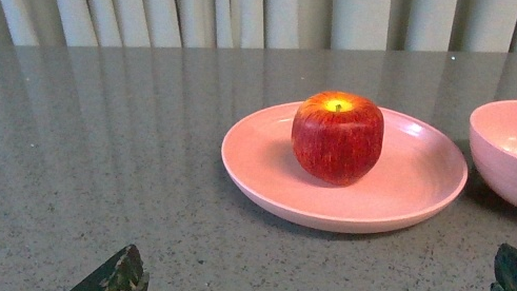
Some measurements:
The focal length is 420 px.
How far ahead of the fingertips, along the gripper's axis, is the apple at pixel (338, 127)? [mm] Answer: 194 mm
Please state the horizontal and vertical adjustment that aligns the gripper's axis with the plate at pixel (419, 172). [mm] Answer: 114 mm to the right; 113 mm down
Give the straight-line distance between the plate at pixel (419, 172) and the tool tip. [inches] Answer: 10.8 in
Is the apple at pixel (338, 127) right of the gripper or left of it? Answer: Right
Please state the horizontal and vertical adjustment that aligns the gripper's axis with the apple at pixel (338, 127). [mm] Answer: 38 mm to the right; 58 mm down
